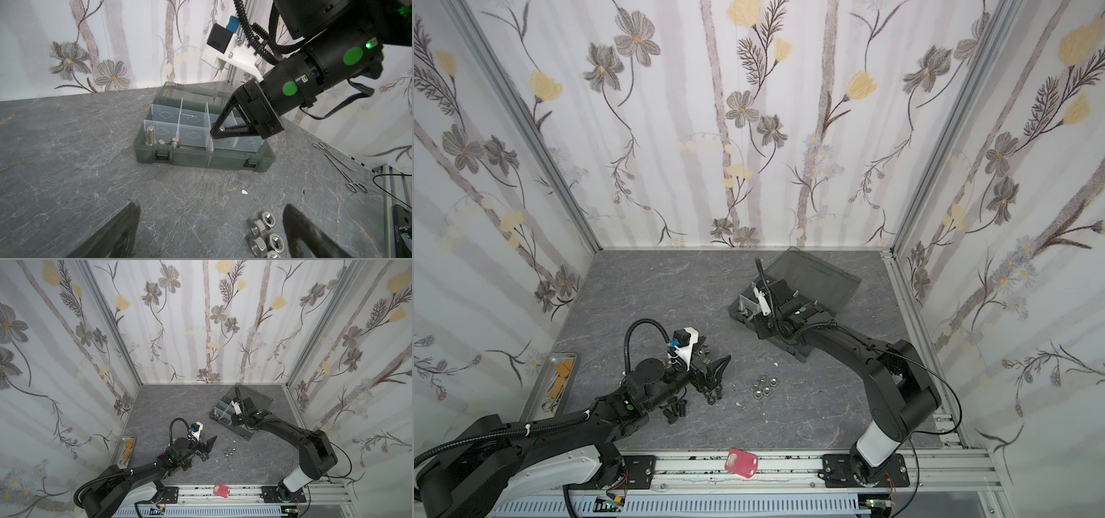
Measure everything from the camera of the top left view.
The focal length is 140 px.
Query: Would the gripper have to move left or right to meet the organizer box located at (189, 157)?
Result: left
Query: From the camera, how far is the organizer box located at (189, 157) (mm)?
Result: 283
